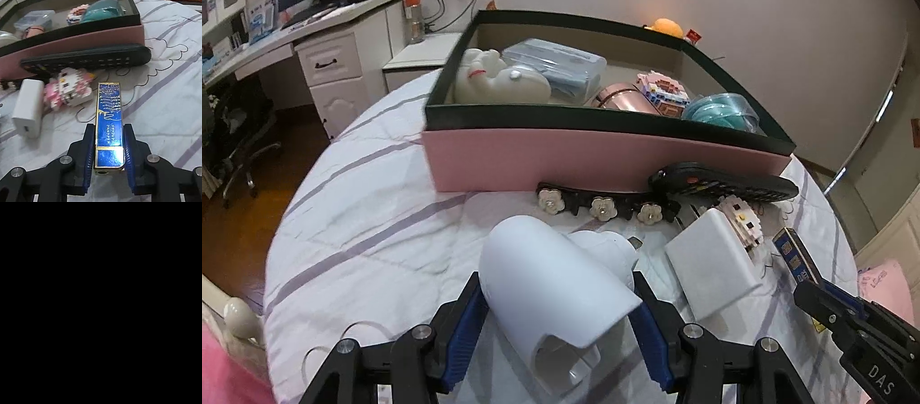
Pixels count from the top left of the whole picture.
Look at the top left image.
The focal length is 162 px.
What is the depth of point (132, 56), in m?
0.162
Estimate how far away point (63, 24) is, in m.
0.292
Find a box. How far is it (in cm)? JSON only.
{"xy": [58, 45], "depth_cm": 17.3}
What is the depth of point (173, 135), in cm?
12.5
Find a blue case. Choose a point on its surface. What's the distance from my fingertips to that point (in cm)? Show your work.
Where the fingertips would meet: at (109, 133), depth: about 12.9 cm
Blue case: at (109, 119), depth: about 11.3 cm
Ahead = object depth - fingertip depth = 11.3 - 12.9 = -1.6 cm
Right of the fingertips: about 0.0 cm
Down from the fingertips: about -1.5 cm
Distance = sqrt(ahead^2 + right^2 + down^2) = sqrt((-1.6)^2 + 0.0^2 + (-1.5)^2) = 2.2 cm
